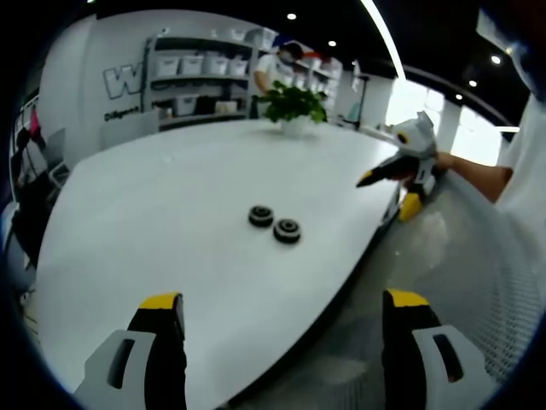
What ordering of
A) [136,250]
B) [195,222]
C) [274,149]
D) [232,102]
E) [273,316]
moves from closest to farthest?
[273,316]
[136,250]
[195,222]
[274,149]
[232,102]

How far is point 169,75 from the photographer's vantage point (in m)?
1.31

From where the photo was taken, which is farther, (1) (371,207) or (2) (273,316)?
(1) (371,207)

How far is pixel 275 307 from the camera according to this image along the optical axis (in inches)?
7.43

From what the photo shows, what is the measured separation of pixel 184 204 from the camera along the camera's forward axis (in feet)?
1.06

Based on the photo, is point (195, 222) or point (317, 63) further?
point (317, 63)

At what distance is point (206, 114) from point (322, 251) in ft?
7.80

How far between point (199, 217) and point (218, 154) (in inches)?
13.74

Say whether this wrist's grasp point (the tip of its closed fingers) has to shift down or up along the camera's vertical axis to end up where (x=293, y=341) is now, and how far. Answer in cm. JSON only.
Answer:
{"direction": "down", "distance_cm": 7.9}

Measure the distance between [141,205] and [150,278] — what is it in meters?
0.19

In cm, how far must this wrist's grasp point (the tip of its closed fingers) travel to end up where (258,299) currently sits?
9.5

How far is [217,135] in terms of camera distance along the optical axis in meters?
0.80

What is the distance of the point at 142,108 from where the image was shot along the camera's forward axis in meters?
1.63

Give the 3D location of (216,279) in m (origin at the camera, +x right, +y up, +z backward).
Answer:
(-0.078, -0.087, -0.207)

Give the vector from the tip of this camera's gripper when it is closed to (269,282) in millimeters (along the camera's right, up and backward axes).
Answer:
(-16, -31, -100)

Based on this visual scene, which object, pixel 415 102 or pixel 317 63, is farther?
pixel 415 102

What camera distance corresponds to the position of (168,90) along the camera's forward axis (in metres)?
1.75

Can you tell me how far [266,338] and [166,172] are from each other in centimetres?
47.5

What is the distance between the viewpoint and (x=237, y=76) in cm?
188.4

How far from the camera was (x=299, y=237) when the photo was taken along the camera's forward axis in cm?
27.9

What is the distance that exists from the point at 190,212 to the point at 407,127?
1.346ft

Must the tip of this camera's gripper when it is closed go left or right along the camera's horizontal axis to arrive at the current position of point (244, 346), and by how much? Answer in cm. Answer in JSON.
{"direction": "left", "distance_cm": 3.8}

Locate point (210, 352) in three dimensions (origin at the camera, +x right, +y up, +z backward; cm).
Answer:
(-6.9, -14.2, -13.1)

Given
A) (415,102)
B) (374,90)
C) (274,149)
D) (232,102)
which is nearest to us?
(274,149)

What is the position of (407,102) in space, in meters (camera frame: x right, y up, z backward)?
(3.356, 2.806, -3.220)

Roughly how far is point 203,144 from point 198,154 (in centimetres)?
12.6

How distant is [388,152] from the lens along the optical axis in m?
1.13
